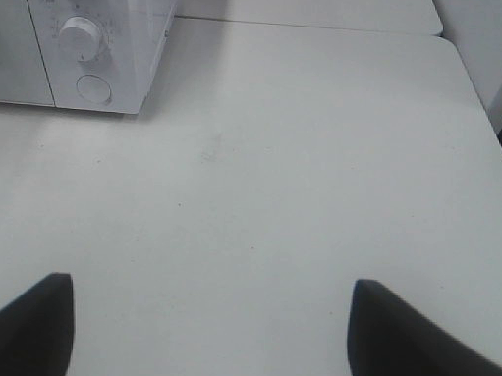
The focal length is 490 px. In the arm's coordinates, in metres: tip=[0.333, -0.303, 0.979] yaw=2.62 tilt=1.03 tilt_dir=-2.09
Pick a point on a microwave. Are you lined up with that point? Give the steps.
Microwave: pixel (129, 25)
Spot straight below the gripper: below the picture
Offset right in the picture ≈ -0.074 m
Offset up in the picture ≈ 0.345 m
Picture right, in the arm's axes = (cos(yaw), sin(yaw)) = (cos(2.62), sin(2.62)) = (-0.867, 0.498)
Picture up, in the arm's axes = (-sin(yaw), cos(yaw)) = (-0.498, -0.867)
Move = offset right × picture right + offset up × picture up = -0.074 × (-0.867, 0.498) + 0.345 × (-0.498, -0.867) = (-0.108, -0.336) m
Goal = tip + move = (0.333, -0.303) + (-0.108, -0.336) = (0.225, -0.639) m
Length of the move = √((-0.108)² + (-0.336)²) = 0.353 m
Lined up (within 0.02 m)? 0.353 ≥ 0.02, so no
